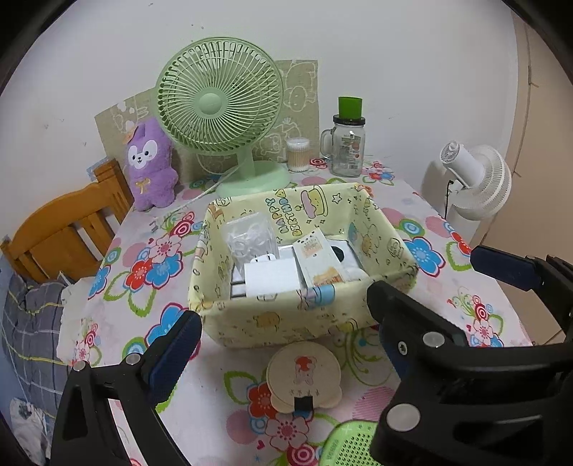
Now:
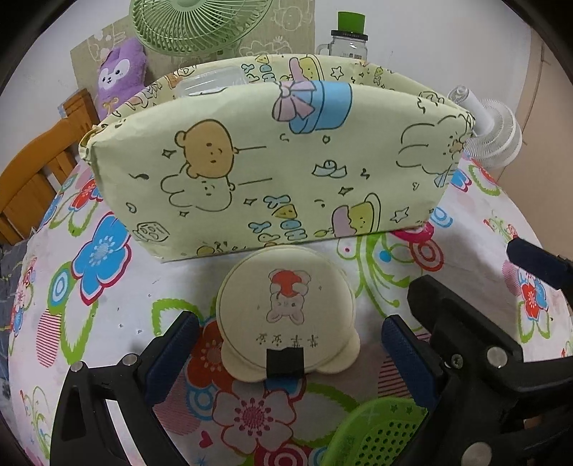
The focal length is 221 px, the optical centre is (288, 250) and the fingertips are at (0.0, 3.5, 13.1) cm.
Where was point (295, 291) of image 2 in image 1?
[308, 368]
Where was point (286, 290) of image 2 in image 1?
[303, 367]
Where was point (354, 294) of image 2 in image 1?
[340, 367]
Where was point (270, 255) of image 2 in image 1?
[294, 348]
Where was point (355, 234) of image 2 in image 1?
[343, 333]
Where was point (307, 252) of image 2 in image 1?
[314, 345]
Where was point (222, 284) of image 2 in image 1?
[268, 364]
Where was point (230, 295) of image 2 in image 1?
[273, 370]
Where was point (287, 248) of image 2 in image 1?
[303, 343]
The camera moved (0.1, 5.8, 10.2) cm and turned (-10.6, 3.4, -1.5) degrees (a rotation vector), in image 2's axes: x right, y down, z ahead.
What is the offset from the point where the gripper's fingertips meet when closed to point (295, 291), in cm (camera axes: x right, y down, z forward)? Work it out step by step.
Match in image 1: (308, 368)
Lens distortion: too large to triangulate
Depth by eye ≈ 11.5 cm
Right of the camera = (x - centre x) * depth / focal length = (295 - 288) * 11.5 / 221 = 0.4 cm
Down from the camera = (y - centre y) * depth / focal length = (291 - 250) * 11.5 / 221 = 2.1 cm
From the fingertips = (right, down, depth) - fingertips = (0.4, 2.1, 11.5) - (0.0, 3.5, 13.1) = (0.4, -1.4, -1.6) cm
Would closing now pinch that exact spot? maybe
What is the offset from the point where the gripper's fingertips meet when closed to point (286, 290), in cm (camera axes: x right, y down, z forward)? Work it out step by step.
Match in image 1: (303, 367)
Lens distortion: too large to triangulate
Depth by eye ≈ 11.5 cm
Right of the camera = (x - centre x) * depth / focal length = (286 - 288) * 11.5 / 221 = -0.1 cm
Down from the camera = (y - centre y) * depth / focal length = (290 - 250) * 11.5 / 221 = 2.1 cm
From the fingertips = (right, down, depth) - fingertips = (-0.1, 2.1, 11.5) - (0.0, 3.5, 13.1) = (-0.1, -1.4, -1.6) cm
Would closing now pinch that exact spot? maybe
